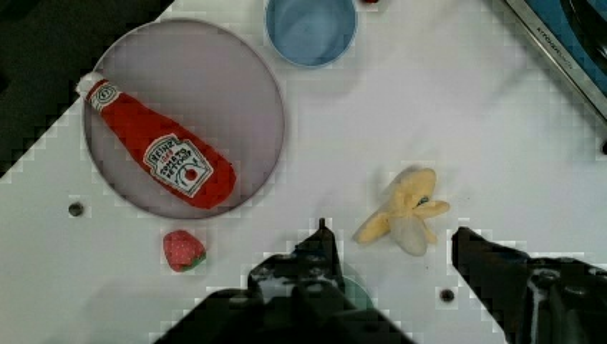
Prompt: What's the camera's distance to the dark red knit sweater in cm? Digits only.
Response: No dark red knit sweater in this image

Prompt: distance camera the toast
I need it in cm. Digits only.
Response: Can't see any toast

Prompt: Depth to point (352, 79), please. I need it in cm. Digits only.
Response: 58.5

